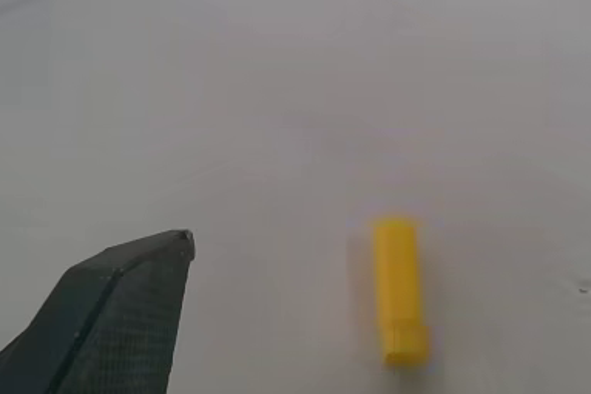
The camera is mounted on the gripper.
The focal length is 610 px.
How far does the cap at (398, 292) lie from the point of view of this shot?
The cap at (398, 292) sits about 13.4 cm away.
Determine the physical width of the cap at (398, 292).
It's about 1.0 cm across.
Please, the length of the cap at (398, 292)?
Around 3.4 cm, longest side.
